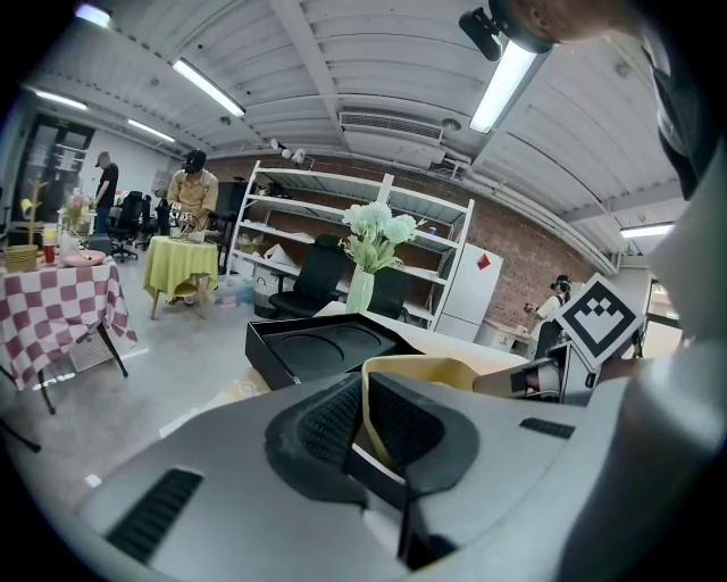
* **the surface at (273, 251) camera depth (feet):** 6.9
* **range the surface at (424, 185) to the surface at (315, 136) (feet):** 6.9
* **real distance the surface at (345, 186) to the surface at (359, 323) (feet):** 7.5
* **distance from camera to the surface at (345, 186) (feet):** 6.8
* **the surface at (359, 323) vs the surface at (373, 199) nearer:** surface at (359, 323)
